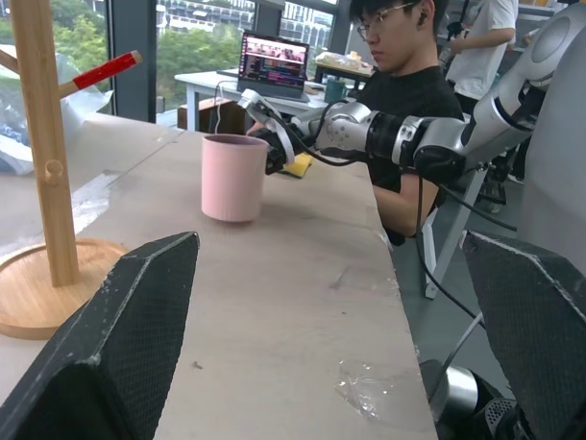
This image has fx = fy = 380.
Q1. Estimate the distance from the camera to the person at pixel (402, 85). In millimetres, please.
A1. Somewhere near 905 millimeters.

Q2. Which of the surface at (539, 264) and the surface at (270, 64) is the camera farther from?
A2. The farther one is the surface at (270, 64).

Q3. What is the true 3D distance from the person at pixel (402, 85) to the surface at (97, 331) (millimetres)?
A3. I get 958 millimeters.

